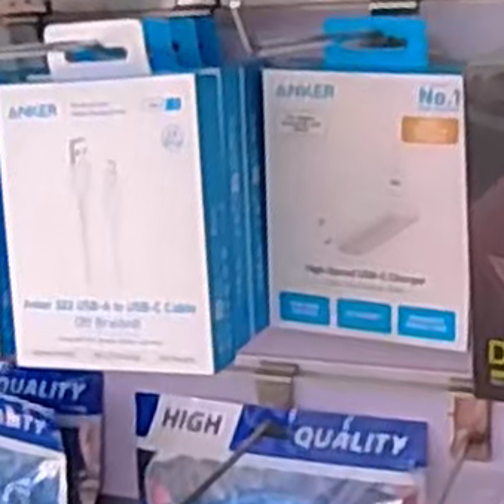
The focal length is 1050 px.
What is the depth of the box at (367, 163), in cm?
50.3
